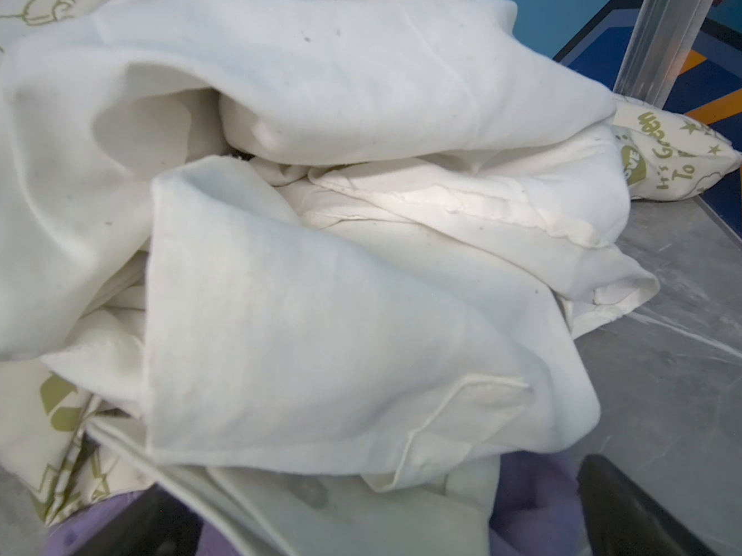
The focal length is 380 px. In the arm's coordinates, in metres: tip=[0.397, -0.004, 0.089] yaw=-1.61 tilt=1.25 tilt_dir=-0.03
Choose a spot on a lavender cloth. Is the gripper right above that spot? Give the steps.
Lavender cloth: pixel (536, 519)
Where the gripper would land: (396, 544)
Error right in the image ≈ 0.047 m
Error up in the image ≈ -0.001 m
Image right, in the arm's axes = (cos(yaw), sin(yaw)) = (cos(-1.61), sin(-1.61)) = (-0.039, -0.999)
Image up, in the arm's axes = (-sin(yaw), cos(yaw)) = (0.999, -0.039)
Move = error right × image right + error up × image up = 0.047 × (-0.039, -0.999) + (-0.001) × (0.999, -0.039) = (-0.003, -0.047) m
Target = tip + move = (0.397, -0.004) + (-0.003, -0.047) = (0.394, -0.051) m
Length of the move = √((-0.003)² + (-0.047)²) = 0.047 m
Lined up (within 0.02 m)? 0.047 ≥ 0.02, so no
